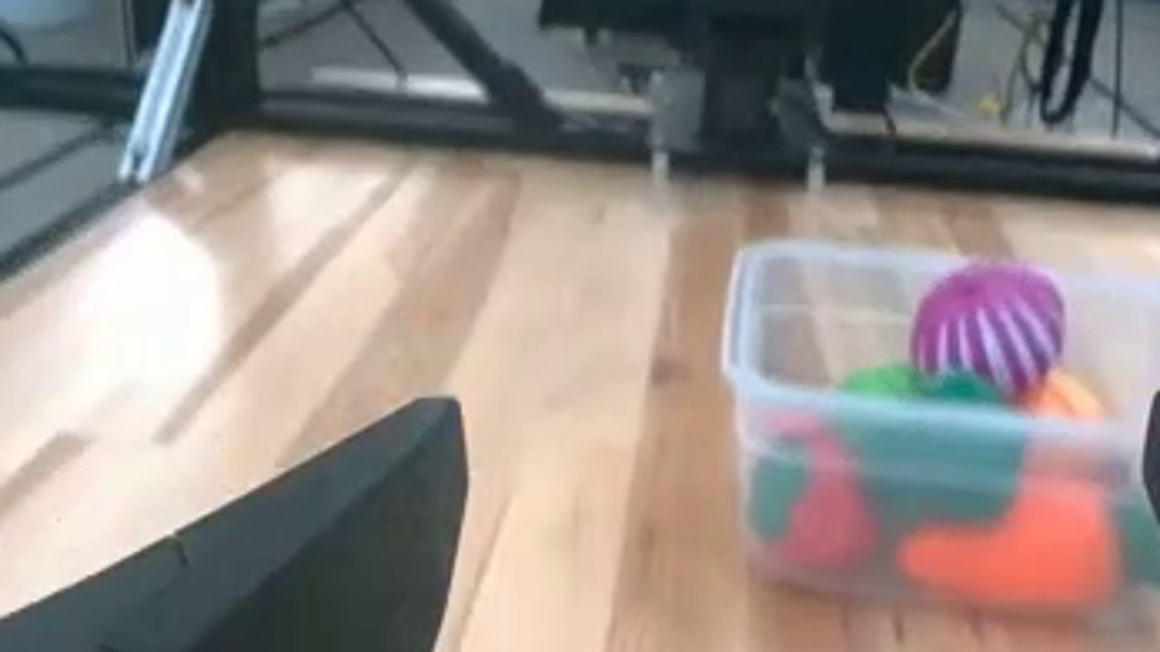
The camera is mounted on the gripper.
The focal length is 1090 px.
Prompt: Teleop here, how wide is the spiky purple ball so I can set the jaws, in m?
Response: 0.05 metres

